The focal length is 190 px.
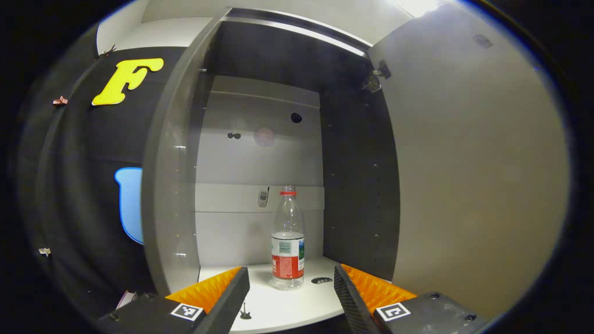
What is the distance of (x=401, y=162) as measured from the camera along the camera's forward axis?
0.29 m

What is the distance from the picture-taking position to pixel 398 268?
25.0 centimetres

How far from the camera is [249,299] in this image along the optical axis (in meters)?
0.23

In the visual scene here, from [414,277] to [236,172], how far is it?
18.53 inches

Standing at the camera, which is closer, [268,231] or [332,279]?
[332,279]

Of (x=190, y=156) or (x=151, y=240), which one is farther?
(x=190, y=156)

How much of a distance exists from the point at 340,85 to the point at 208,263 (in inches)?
26.00

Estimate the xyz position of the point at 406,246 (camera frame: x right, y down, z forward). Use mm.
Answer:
(191, 150, 252)

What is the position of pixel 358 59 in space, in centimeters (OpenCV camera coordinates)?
(15.2, -30.6, 37.2)

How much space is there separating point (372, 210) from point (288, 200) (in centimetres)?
17.9

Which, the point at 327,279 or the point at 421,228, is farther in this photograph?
the point at 327,279

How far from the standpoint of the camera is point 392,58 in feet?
0.95

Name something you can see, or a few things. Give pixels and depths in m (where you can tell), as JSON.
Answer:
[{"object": "pale cabinet door", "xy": [472, 172]}, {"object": "white shelf", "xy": [281, 308], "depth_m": 0.207}, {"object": "clear plastic bottle", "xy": [288, 238]}, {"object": "dark cabinet side wall", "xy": [168, 172], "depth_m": 0.169}]

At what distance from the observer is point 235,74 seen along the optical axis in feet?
1.59

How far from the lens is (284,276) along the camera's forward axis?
0.29 metres

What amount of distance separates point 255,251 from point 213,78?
0.57 metres

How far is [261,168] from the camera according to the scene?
0.48 m

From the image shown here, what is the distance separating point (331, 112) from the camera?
0.53 metres
